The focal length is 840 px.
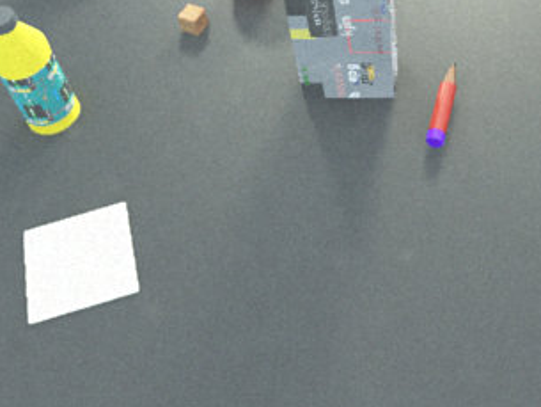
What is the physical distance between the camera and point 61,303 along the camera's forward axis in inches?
32.77

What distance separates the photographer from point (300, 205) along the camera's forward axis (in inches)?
33.57

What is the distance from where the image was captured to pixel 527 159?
83.9 centimetres

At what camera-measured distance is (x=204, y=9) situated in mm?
1007

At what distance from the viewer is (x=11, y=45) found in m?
0.865

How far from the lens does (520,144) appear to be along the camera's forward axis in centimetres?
85.0

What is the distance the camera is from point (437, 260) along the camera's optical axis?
2.601 ft

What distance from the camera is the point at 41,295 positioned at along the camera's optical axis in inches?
33.10

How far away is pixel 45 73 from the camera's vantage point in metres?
0.900

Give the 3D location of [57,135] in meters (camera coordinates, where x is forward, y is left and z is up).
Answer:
(0.961, 0.243, 0.078)
